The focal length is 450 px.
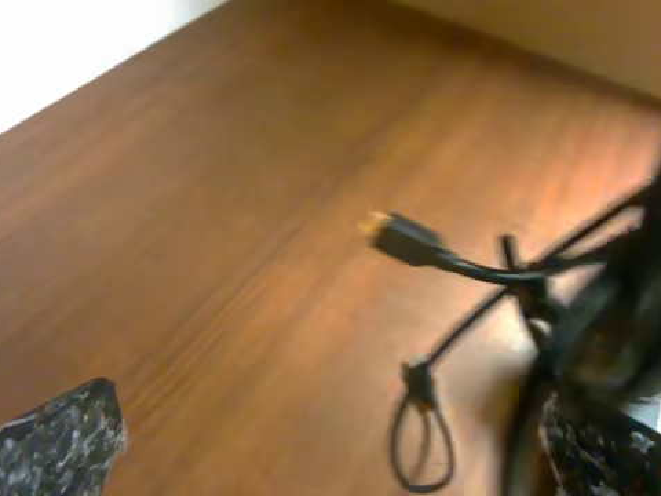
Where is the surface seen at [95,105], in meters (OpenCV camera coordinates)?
(-0.328, -0.199, 0.631)

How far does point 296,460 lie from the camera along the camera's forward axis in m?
0.38

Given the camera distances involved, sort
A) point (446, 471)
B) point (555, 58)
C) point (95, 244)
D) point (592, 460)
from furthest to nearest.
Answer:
point (555, 58), point (95, 244), point (446, 471), point (592, 460)

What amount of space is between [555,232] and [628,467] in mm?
536

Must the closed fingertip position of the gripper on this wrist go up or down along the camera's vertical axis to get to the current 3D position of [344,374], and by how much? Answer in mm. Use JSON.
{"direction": "down", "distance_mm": 87}

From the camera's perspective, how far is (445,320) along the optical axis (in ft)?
1.54

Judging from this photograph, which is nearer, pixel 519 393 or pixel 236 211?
pixel 519 393

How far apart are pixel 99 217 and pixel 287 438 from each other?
33.0cm

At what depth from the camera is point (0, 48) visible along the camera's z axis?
0.55 metres

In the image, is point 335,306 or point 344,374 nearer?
point 344,374

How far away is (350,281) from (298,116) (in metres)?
0.28

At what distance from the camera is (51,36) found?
59.0 centimetres

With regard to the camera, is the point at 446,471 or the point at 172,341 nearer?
the point at 446,471

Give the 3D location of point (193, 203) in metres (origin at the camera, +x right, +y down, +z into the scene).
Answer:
(-0.163, -0.053, 0.539)

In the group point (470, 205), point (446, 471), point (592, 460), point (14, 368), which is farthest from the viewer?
point (470, 205)

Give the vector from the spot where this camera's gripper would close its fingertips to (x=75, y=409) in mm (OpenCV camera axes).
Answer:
(-47, -5, -16)

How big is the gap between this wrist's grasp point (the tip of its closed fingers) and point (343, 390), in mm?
339

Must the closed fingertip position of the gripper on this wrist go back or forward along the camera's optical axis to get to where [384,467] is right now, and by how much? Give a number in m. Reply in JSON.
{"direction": "forward", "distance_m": 0.287}

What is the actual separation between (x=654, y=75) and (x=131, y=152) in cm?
82.3

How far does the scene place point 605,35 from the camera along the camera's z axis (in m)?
0.72

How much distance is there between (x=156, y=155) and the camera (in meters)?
0.58

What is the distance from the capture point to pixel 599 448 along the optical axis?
3.09 inches

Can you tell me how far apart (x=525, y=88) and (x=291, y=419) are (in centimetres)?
63.8

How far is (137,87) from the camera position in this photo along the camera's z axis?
2.163 feet

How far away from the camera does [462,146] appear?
2.075ft

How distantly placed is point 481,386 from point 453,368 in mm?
30

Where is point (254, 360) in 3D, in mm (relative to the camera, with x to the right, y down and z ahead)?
(-73, 108, 431)
